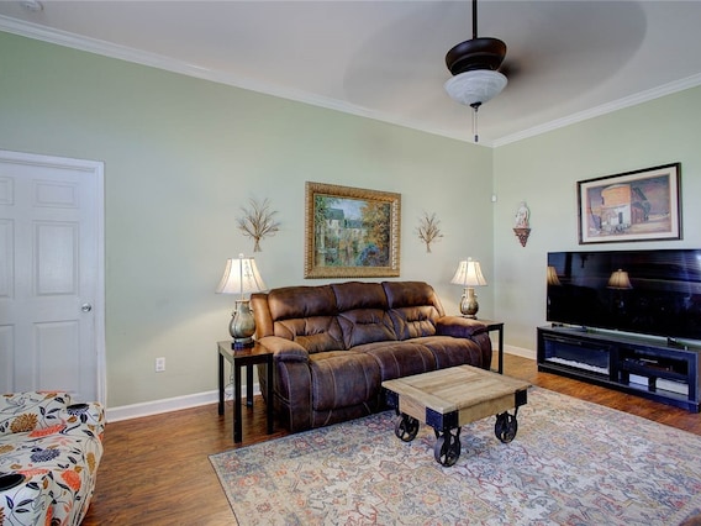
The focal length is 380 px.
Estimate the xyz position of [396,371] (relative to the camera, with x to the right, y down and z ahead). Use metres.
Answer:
(0.38, 0.88, 3.08)

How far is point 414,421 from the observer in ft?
8.74

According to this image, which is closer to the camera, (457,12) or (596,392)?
(457,12)

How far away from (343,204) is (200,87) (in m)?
1.75

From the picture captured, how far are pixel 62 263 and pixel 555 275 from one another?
15.9 feet

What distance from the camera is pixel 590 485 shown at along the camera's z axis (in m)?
2.14

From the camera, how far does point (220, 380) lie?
3129 mm

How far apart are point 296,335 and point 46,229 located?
212cm

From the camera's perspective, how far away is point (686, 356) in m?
3.30

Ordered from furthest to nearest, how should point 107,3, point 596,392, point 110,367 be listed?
point 596,392, point 110,367, point 107,3

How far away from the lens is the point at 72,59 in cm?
284

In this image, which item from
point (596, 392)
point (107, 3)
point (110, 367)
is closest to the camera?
point (107, 3)

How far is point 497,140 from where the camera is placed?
5.34m

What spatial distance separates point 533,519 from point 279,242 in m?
2.85

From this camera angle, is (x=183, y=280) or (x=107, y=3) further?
(x=183, y=280)

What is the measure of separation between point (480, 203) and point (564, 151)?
1167 mm

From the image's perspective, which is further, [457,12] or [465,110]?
[465,110]

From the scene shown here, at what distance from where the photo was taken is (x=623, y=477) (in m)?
2.23

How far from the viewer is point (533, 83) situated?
11.8 ft

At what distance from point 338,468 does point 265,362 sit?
90 cm

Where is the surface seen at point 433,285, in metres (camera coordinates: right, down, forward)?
(1.07, 0.29, 4.85)

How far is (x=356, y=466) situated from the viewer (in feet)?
7.58

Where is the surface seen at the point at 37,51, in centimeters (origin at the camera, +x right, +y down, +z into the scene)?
(-232, -157, 274)
